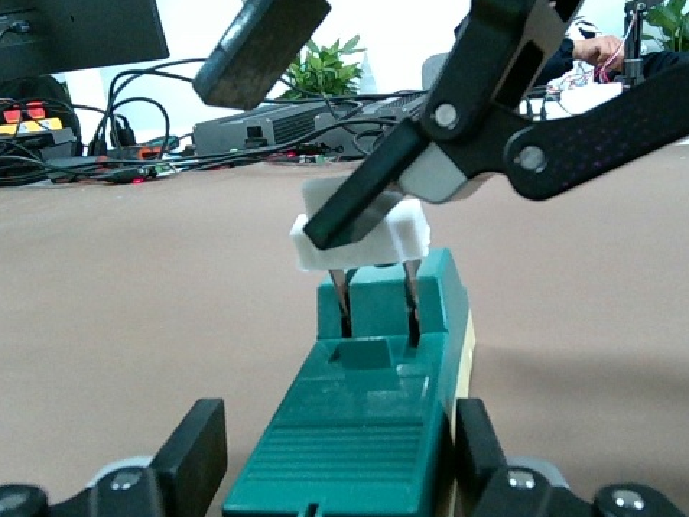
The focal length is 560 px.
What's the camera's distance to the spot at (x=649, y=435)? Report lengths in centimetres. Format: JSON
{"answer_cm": 16.4}

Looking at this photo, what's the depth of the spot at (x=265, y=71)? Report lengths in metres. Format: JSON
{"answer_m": 0.176}

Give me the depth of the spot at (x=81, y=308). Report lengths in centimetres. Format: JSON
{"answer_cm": 32.5}

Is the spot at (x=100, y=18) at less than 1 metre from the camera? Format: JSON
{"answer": true}

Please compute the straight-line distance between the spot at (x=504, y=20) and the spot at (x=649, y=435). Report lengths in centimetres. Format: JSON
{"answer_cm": 12.8}

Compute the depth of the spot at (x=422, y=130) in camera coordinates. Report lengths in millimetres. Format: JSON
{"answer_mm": 134}

